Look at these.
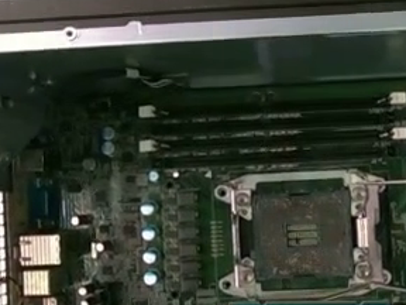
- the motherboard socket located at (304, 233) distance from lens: 33.1 centimetres.
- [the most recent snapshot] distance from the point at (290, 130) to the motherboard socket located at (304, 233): 6.3 centimetres.
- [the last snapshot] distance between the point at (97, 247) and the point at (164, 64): 12.8 centimetres.
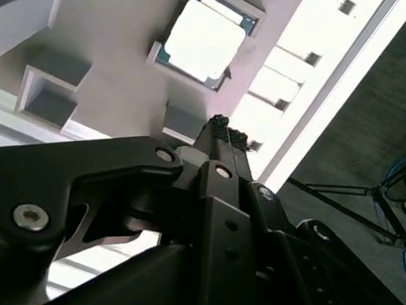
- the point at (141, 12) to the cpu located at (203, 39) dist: 4.6 centimetres.
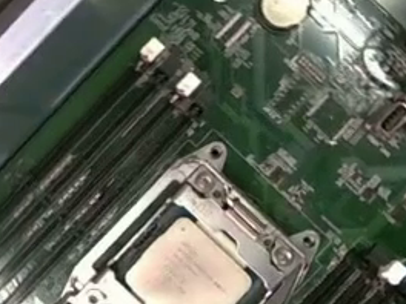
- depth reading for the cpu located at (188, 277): 26.2 centimetres.
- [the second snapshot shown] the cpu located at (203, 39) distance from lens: 25.8 centimetres.
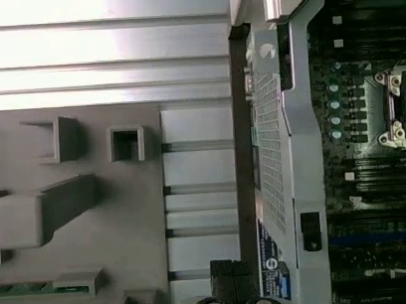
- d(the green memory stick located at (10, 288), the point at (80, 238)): 7.2 centimetres.
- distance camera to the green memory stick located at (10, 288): 35.6 centimetres.
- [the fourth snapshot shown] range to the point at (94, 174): 36.5 centimetres.
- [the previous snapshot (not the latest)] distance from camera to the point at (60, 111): 26.1 centimetres.
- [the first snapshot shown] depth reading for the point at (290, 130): 33.5 centimetres.
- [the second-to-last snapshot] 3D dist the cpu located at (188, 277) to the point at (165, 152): 5.4 centimetres.
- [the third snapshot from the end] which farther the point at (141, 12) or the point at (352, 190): The point at (352, 190).
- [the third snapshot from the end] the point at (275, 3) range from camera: 26.2 centimetres.
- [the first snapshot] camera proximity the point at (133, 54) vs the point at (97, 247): The point at (133, 54).
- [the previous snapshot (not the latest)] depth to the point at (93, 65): 26.0 centimetres.
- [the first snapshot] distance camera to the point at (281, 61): 28.5 centimetres.
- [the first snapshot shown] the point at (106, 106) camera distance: 35.5 centimetres.
